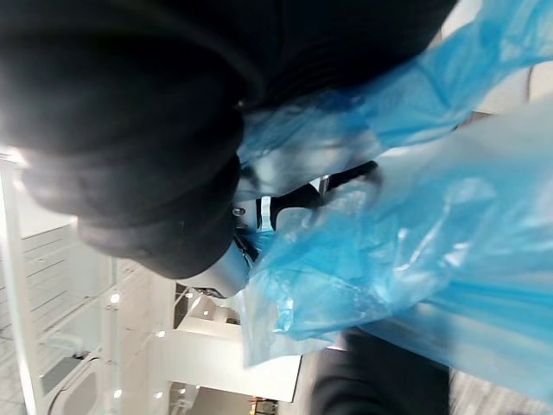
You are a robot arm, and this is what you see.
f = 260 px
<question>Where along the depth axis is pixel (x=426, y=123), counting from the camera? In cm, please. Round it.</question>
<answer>Approximately 8 cm</answer>
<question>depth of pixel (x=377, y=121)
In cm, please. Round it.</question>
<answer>Approximately 8 cm</answer>
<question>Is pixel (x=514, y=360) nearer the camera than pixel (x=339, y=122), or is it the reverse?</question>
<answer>Pixel (x=339, y=122)</answer>
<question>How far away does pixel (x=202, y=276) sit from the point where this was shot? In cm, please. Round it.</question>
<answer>Approximately 10 cm</answer>
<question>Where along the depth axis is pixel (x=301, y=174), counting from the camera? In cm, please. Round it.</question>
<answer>Approximately 9 cm</answer>
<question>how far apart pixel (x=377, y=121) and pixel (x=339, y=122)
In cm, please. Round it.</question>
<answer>Approximately 1 cm</answer>
